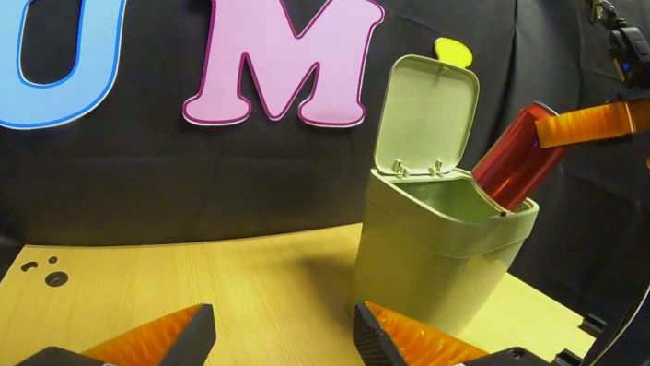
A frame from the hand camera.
depth to the spot at pixel x=190, y=147 ... 46.1 centimeters
depth to the spot at pixel x=131, y=72 ... 34.9 centimeters
depth to the spot at pixel x=302, y=159 ... 58.3 centimeters
depth to the spot at pixel x=390, y=114 ... 40.8 centimeters
